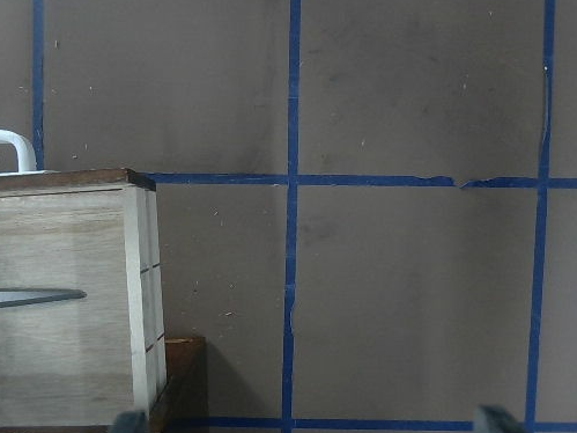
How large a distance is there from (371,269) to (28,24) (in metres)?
0.401

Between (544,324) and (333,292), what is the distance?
0.206 metres

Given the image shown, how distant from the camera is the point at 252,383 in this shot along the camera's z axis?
0.523 metres

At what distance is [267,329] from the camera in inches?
20.50

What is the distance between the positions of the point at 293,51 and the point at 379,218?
0.178 m

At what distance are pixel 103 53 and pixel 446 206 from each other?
357mm

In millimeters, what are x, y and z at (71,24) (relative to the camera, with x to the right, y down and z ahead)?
(-205, -181, 502)

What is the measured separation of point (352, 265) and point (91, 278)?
0.802 feet

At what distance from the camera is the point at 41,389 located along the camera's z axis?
0.387m

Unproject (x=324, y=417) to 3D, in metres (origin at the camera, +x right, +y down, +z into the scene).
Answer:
(0.035, 0.198, 0.526)

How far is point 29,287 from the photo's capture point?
0.387 m

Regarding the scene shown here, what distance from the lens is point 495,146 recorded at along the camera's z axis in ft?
1.701

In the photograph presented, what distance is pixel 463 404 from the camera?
20.86 inches

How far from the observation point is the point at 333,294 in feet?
1.709

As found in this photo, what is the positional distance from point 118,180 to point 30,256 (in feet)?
0.384

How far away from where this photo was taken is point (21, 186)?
1.075ft

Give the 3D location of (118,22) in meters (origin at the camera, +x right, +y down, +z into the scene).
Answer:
(-0.160, -0.183, 0.503)

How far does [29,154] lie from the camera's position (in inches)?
14.04
